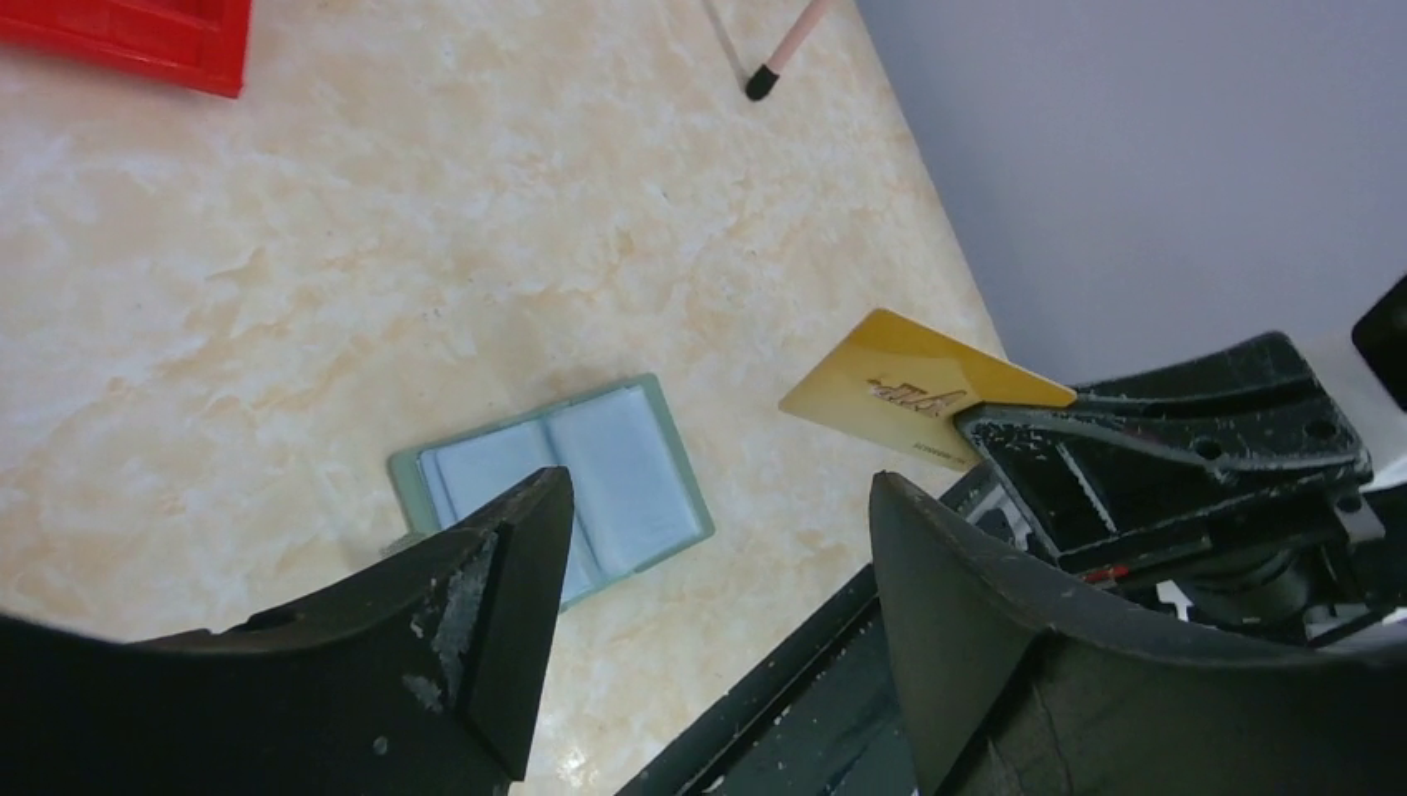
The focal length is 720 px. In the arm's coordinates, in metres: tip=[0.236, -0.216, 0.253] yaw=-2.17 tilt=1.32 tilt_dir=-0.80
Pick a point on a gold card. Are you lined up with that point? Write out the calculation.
Gold card: at (901, 377)
Spot straight below the gripper: (388, 595)
Gap right in the picture ≈ 0.084 m
Gap up in the picture ≈ 0.053 m
Picture right, in the arm's axes = (cos(yaw), sin(yaw)) = (cos(-2.17), sin(-2.17)) = (-0.564, -0.826)
Picture up, in the arm's axes = (-sin(yaw), cos(yaw)) = (0.826, -0.564)
Move = gap right × picture right + gap up × picture up = 0.084 × (-0.564, -0.826) + 0.053 × (0.826, -0.564) = (-0.004, -0.099) m
Goal = tip + move = (0.236, -0.216) + (-0.004, -0.099) = (0.232, -0.315) m
Distance to move = √((-0.004)² + (-0.099)²) = 0.099 m
Lined up (within 0.02 m)? 0.099 ≥ 0.02, so no
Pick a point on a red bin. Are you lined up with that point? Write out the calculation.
Red bin: at (168, 40)
Spot straight below the gripper: (388, 595)
Gap right in the picture ≈ -0.133 m
Gap up in the picture ≈ 0.203 m
Picture right, in the arm's axes = (cos(yaw), sin(yaw)) = (cos(-2.17), sin(-2.17)) = (-0.564, -0.826)
Picture up, in the arm's axes = (-sin(yaw), cos(yaw)) = (0.826, -0.564)
Move = gap right × picture right + gap up × picture up = -0.133 × (-0.564, -0.826) + 0.203 × (0.826, -0.564) = (0.243, -0.005) m
Goal = tip + move = (0.236, -0.216) + (0.243, -0.005) = (0.479, -0.221) m
Distance to move = √(0.243² + (-0.005)²) = 0.243 m
Lined up (within 0.02 m)? 0.243 ≥ 0.02, so no
